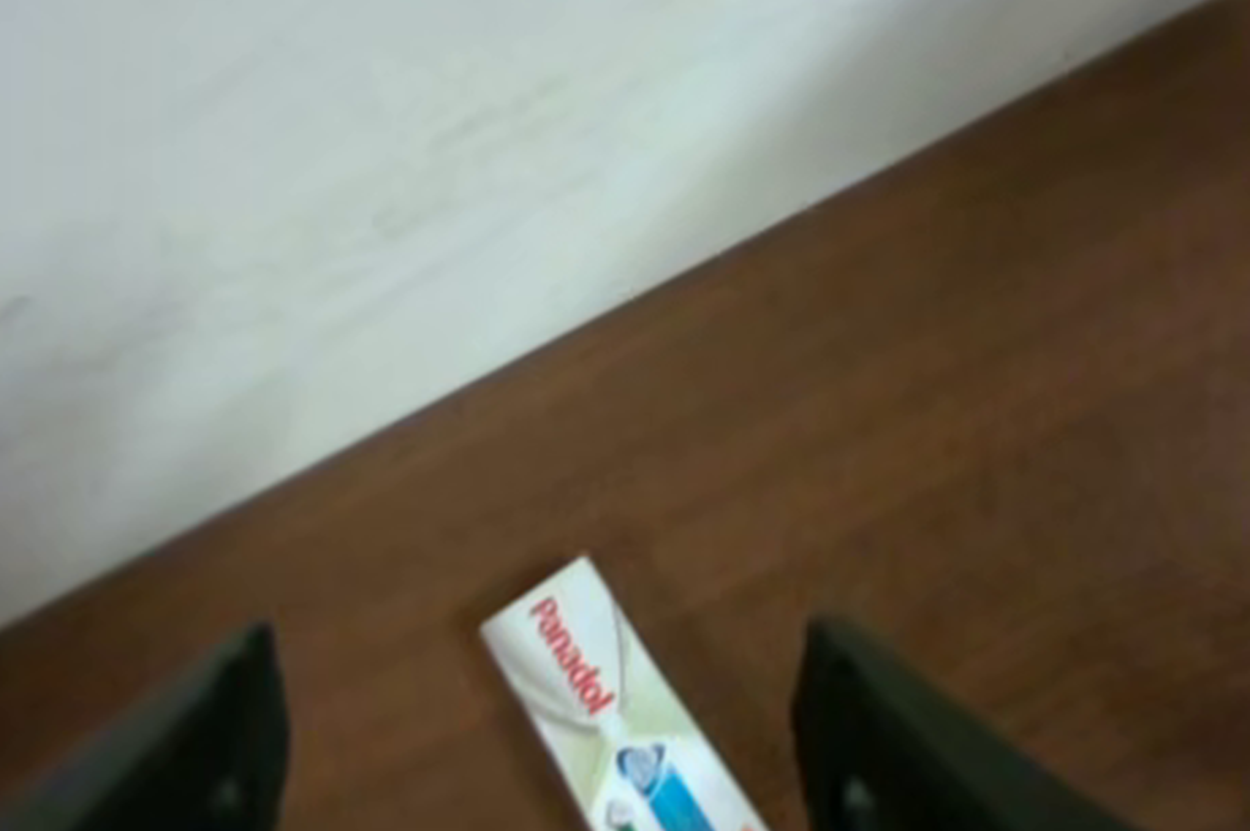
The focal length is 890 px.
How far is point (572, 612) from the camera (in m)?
0.346
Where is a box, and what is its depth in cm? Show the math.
Pixel: (639, 761)
Endpoints: (561, 771), (675, 697)
Apparent size = √((675 - 561)² + (771 - 697)²) = 136 px
True size ≈ 4.9 cm
Distance = focal length · true size / apparent size = 890 · 4.9 / 136 = 32.1 cm
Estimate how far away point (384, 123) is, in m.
0.324
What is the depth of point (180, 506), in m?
0.450
